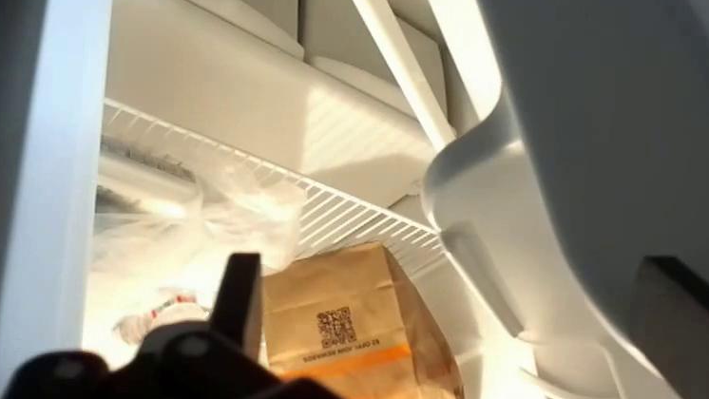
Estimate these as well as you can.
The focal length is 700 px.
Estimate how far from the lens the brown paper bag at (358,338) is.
0.859 metres
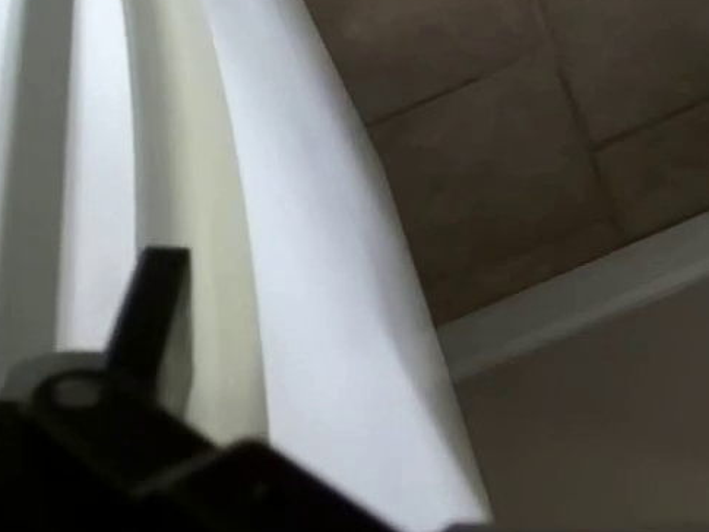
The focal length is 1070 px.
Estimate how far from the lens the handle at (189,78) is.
0.214 metres
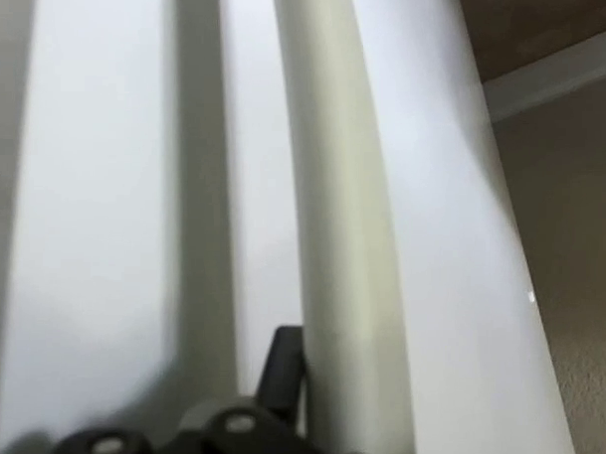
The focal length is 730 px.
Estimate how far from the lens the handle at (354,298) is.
0.135 metres
